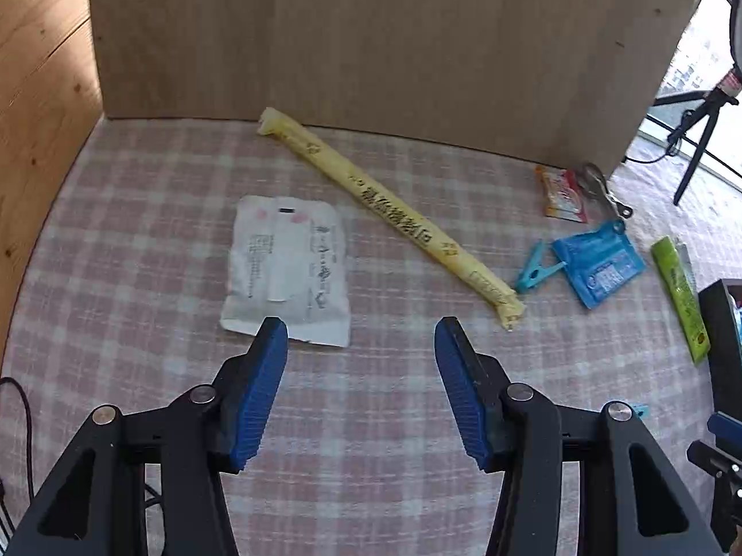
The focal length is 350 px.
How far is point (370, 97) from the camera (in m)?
0.24
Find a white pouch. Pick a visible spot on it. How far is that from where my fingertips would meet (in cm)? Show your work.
Where the fingertips would meet: pixel (361, 323), depth ~ 13.1 cm
White pouch: pixel (290, 271), depth ~ 20.6 cm
Forward = object depth - fingertip depth = 20.6 - 13.1 = 7.5 cm
Right of the fingertips ~ -4.2 cm
Down from the fingertips ~ -1.1 cm
Distance = sqrt(forward**2 + right**2 + down**2) = sqrt(7.5**2 + (-4.2)**2 + (-1.1)**2) = 8.7 cm
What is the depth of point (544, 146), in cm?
26.6
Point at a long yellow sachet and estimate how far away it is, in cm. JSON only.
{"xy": [391, 211], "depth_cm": 23.6}
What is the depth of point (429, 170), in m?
0.27
